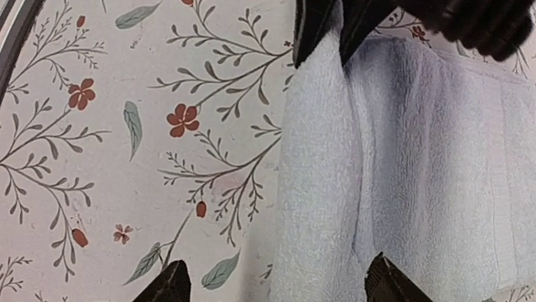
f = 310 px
Operator: What direction, left or right, puts the gripper in line with the fleecy pale-blue towel located at column 416, row 159? Answer in a sentence.
Robot: With respect to the fingers, the fleecy pale-blue towel located at column 416, row 159 is located on the right.
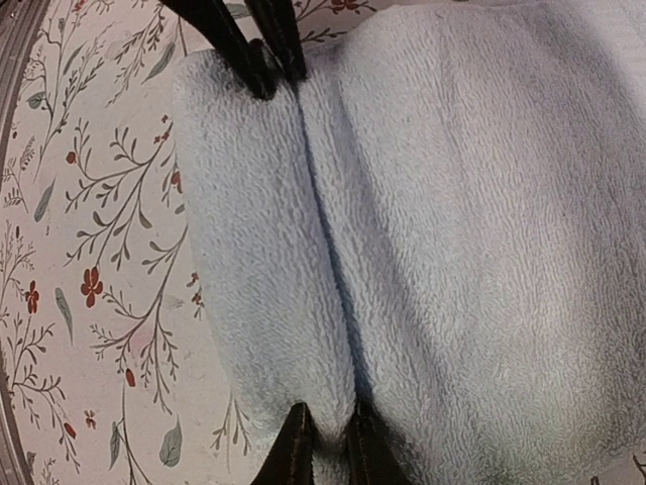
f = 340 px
Operator: What direction, left or right, puts the gripper in line with the fleecy pale-blue towel located at column 451, row 275? Answer in a sentence.
Robot: With respect to the fingers, the fleecy pale-blue towel located at column 451, row 275 is located on the right.
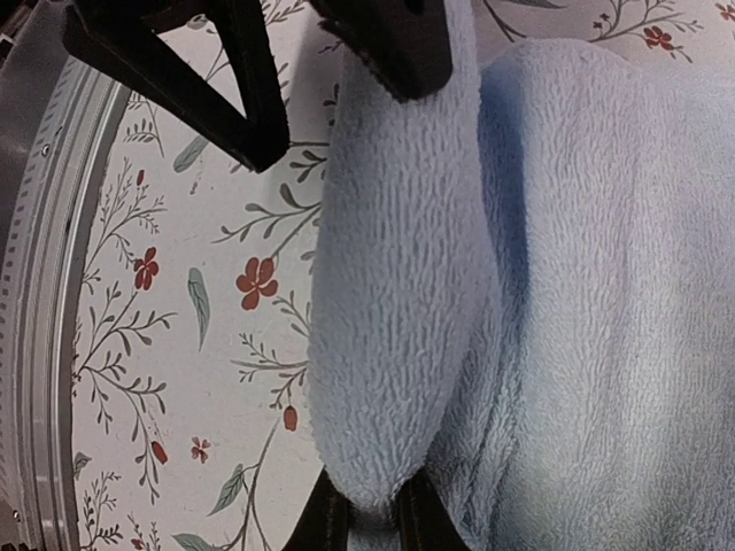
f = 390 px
Operator: What direction, left or right, puts the gripper in line with the fleecy pale-blue towel located at column 524, row 299? Answer in a sentence.
Robot: With respect to the fingers, the fleecy pale-blue towel located at column 524, row 299 is located on the right.
